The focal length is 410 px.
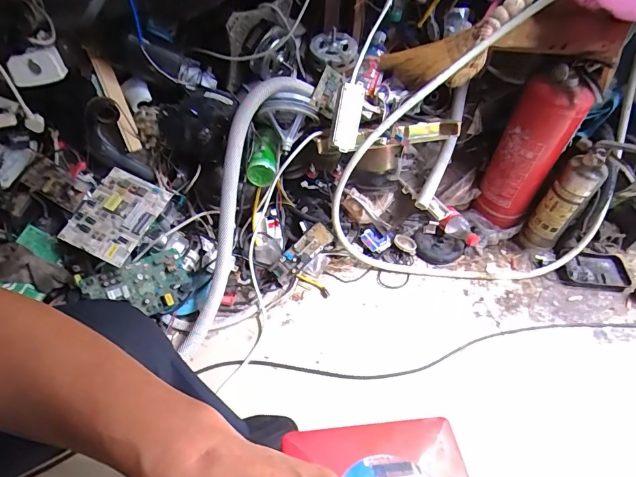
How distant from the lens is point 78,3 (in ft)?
2.72

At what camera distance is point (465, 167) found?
3.716 feet

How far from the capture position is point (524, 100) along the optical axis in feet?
3.06

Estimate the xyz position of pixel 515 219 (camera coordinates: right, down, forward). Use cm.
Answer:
(55.7, -5.4, 114.7)

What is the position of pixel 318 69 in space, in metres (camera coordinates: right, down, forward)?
(0.002, -0.397, 0.956)

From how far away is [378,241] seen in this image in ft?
3.60

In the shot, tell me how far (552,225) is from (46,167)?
1.22 m

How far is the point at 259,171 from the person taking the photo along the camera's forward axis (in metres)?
0.95

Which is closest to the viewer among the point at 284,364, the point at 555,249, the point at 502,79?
the point at 284,364

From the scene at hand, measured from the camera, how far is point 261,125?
0.98 metres

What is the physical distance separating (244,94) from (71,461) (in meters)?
0.84

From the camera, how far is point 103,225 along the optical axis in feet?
2.85

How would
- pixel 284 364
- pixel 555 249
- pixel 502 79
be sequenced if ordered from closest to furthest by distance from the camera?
pixel 284 364 < pixel 502 79 < pixel 555 249

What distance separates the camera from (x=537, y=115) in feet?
3.01

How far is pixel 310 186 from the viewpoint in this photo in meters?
1.07

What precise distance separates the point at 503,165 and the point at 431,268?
1.066 feet

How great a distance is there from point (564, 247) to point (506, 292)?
23.0 centimetres

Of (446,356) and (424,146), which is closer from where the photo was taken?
(446,356)

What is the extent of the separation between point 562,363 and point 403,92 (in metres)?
0.75

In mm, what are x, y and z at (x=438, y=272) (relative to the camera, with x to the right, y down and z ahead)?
(319, 91, 1081)

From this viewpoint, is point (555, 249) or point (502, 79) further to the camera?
point (555, 249)

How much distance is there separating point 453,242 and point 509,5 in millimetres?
584

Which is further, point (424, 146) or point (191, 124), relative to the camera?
point (424, 146)
